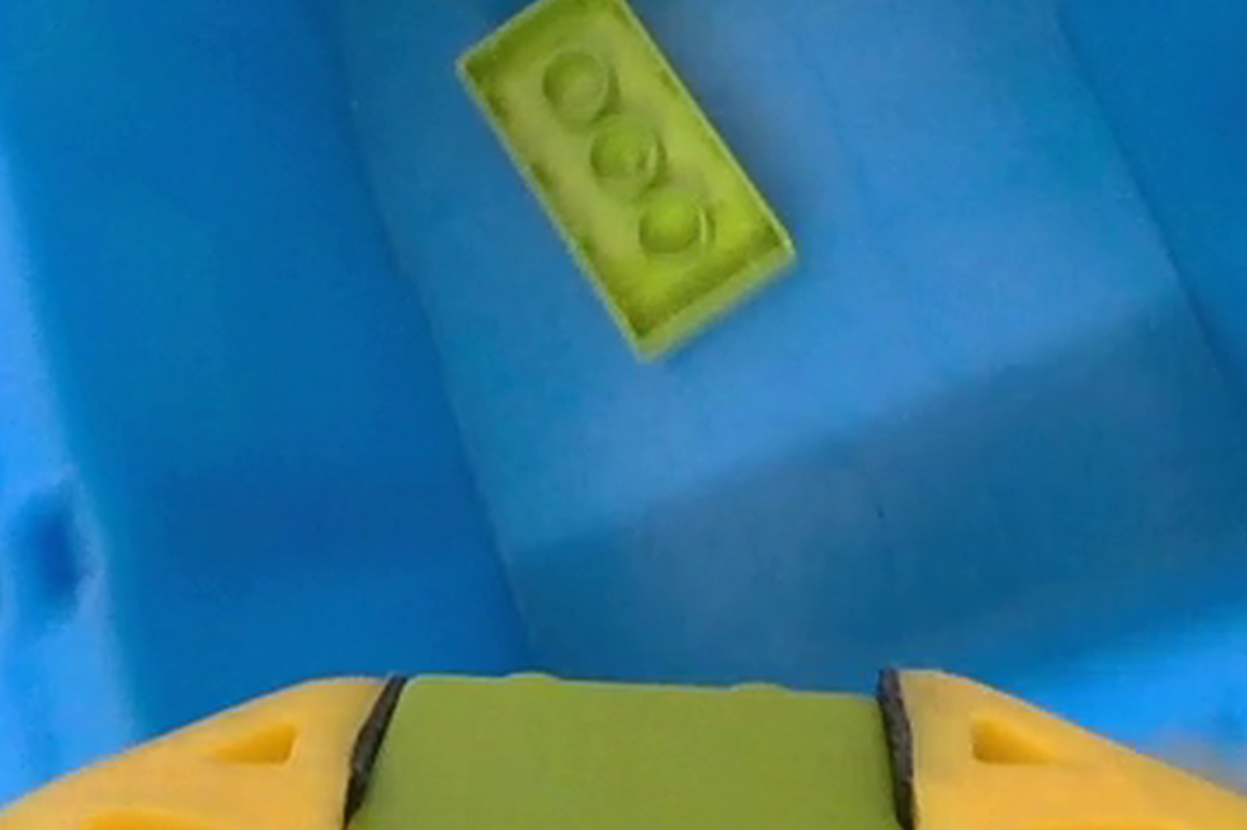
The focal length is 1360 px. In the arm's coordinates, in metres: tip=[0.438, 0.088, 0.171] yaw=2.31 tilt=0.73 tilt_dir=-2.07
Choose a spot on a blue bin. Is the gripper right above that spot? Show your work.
Blue bin: at (1241, 359)
Where the gripper would land: (655, 752)
Gap right in the picture ≈ 0.057 m
Gap up in the picture ≈ 0.042 m
Picture right, in the arm's axes = (cos(yaw), sin(yaw)) = (cos(2.31), sin(2.31)) = (-0.674, 0.739)
Picture up, in the arm's axes = (-sin(yaw), cos(yaw)) = (-0.739, -0.674)
Move = gap right * picture right + gap up * picture up = 0.057 * (-0.674, 0.739) + 0.042 * (-0.739, -0.674) = (-0.069, 0.014) m
New position = tip + move = (0.438, 0.088) + (-0.069, 0.014) = (0.369, 0.102) m
Length of the move = sqrt((-0.069)^2 + 0.014^2) = 0.070 m
Lined up (within 0.02 m)? 0.070 >= 0.02, so no
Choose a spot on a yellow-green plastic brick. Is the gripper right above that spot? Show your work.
Yellow-green plastic brick: at (672, 234)
Where the gripper would land: (655, 752)
Gap right in the picture ≈ -0.031 m
Gap up in the picture ≈ 0.067 m
Picture right, in the arm's axes = (cos(yaw), sin(yaw)) = (cos(2.31), sin(2.31)) = (-0.674, 0.739)
Picture up, in the arm's axes = (-sin(yaw), cos(yaw)) = (-0.739, -0.674)
Move = gap right * picture right + gap up * picture up = -0.031 * (-0.674, 0.739) + 0.067 * (-0.739, -0.674) = (-0.029, -0.068) m
New position = tip + move = (0.438, 0.088) + (-0.029, -0.068) = (0.409, 0.020) m
Length of the move = sqrt((-0.029)^2 + (-0.068)^2) = 0.074 m
Lined up (within 0.02 m)? 0.074 >= 0.02, so no
